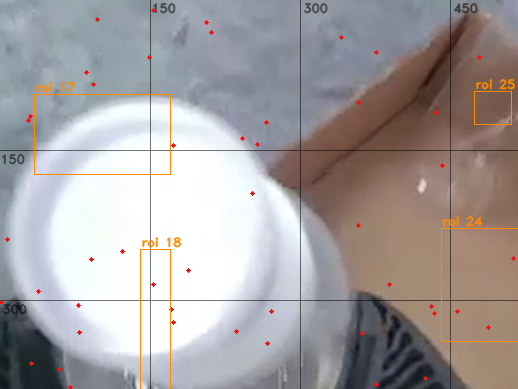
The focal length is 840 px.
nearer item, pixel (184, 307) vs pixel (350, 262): pixel (184, 307)
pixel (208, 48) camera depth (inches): 13.8
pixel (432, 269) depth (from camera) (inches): 12.7
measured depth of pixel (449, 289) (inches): 12.6
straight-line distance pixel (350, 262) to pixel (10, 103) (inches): 5.5
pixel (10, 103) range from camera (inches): 12.2
